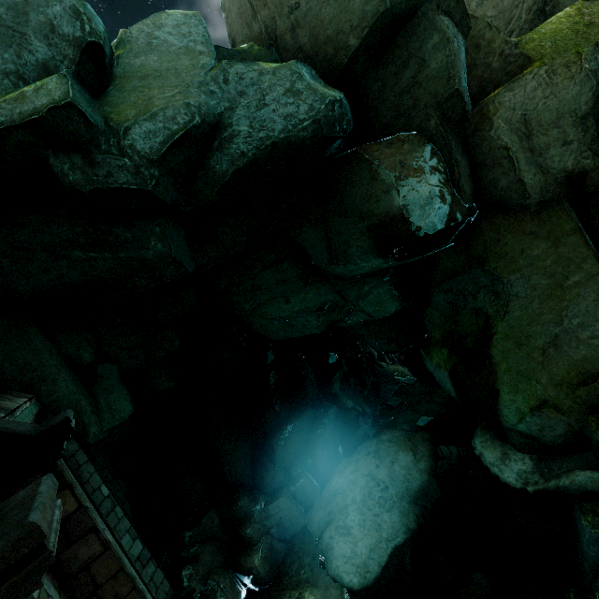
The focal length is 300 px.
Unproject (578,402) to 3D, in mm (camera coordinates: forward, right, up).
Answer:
(6738, 6286, -2327)

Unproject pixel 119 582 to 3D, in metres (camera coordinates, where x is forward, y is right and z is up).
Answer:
(3.85, -2.31, -3.64)

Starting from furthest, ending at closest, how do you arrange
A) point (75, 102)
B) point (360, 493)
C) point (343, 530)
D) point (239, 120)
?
point (360, 493) > point (343, 530) > point (239, 120) > point (75, 102)

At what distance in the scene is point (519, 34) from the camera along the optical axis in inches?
380

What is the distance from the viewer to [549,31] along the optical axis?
7242 mm

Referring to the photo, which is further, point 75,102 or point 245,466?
point 245,466

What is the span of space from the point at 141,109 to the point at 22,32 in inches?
76.1

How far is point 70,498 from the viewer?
12.2 ft

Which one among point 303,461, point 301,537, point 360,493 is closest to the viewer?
point 360,493

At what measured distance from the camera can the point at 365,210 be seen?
773 cm

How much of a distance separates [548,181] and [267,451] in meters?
19.4

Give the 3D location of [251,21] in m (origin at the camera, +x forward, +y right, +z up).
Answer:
(7.16, -1.15, 6.64)

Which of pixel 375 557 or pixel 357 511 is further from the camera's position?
pixel 357 511

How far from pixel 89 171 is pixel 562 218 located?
10.2 metres

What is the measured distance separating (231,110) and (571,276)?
8408 mm

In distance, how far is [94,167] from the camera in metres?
5.52

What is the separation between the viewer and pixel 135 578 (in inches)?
156

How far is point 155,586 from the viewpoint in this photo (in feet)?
24.2

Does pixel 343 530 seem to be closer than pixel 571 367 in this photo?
No

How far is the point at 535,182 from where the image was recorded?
736 centimetres

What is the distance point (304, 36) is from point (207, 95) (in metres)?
2.71

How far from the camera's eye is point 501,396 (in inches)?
300

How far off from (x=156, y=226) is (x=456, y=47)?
25.3ft
